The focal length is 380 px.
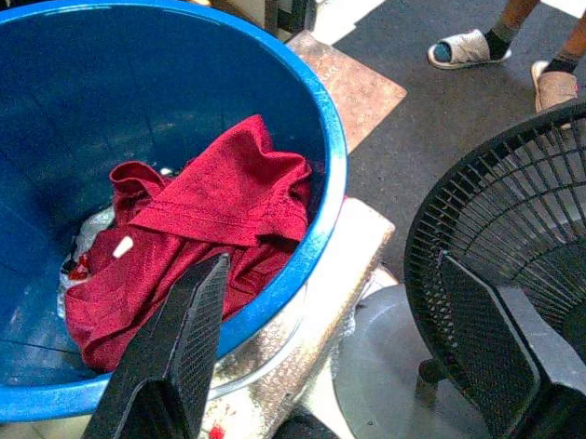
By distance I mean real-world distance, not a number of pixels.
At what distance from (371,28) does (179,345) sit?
1323 mm

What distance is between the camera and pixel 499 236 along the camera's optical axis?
28.7 cm

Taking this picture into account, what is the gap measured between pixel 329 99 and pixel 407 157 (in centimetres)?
73.6

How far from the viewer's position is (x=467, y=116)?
1.04m

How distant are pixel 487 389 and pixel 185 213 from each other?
0.22 m

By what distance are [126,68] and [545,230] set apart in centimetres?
36.8

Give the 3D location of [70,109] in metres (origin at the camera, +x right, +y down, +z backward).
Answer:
(-0.208, -0.103, -0.353)

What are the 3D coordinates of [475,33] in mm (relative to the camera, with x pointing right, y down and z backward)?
(544, -557, -1120)

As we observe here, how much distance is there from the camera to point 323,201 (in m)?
0.23

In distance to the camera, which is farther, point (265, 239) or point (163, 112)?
point (163, 112)

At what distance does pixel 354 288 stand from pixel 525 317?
18.70 inches

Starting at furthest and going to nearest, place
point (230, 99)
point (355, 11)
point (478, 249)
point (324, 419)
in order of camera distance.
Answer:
point (355, 11) > point (324, 419) > point (230, 99) > point (478, 249)

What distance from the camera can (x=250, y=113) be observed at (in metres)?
0.35

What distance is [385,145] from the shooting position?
970 millimetres

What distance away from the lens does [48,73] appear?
12.56 inches

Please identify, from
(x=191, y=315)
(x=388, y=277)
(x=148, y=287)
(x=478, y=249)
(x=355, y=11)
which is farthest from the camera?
(x=355, y=11)

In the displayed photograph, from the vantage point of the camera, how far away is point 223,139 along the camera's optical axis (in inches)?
10.50

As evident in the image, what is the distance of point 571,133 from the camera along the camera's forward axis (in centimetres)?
22.5

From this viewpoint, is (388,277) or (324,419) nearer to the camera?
(324,419)

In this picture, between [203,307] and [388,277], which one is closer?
[203,307]

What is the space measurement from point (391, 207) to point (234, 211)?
663 mm

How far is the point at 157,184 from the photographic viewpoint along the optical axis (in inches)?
11.62

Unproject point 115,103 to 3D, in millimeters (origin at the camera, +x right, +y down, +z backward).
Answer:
(-174, -114, -372)
